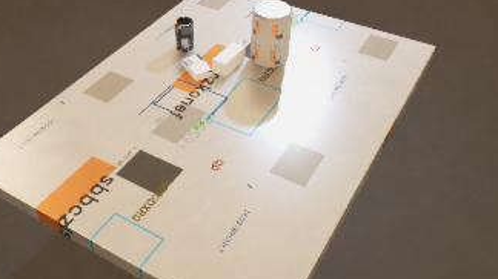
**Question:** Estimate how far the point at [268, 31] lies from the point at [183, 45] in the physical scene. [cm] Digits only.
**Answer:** 18.1

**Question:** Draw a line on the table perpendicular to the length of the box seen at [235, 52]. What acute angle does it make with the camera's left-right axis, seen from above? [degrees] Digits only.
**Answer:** 29

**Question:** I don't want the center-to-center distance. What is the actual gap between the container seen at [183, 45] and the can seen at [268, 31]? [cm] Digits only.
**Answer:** 11.5

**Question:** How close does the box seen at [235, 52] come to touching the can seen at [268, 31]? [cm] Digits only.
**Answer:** 1.0

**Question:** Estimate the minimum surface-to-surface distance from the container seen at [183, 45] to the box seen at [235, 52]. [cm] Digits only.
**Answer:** 7.6

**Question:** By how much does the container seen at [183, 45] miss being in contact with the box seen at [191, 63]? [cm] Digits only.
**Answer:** 3.6

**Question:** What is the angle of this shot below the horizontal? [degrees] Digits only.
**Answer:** 43

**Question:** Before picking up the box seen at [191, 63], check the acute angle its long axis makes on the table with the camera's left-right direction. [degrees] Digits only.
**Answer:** 60

